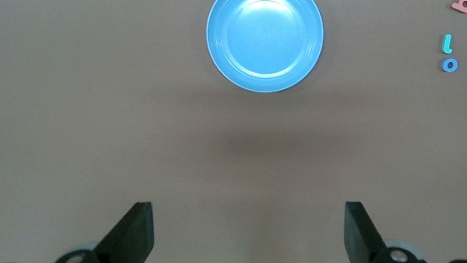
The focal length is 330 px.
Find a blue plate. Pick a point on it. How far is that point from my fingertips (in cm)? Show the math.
Where the fingertips would meet: pixel (250, 209), depth ≈ 16.4 cm
Blue plate: pixel (264, 29), depth ≈ 56.3 cm
Ahead = object depth − fingertip depth = 56.3 − 16.4 = 39.9 cm
Right of the fingertips ≈ 0.1 cm
Down from the fingertips ≈ -15.9 cm
Total distance = √(ahead² + right² + down²) = √(39.9² + 0.1² + (-15.9)²) = 43.0 cm
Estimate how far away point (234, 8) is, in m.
0.557
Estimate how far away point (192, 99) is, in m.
0.598
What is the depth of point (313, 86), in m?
0.584
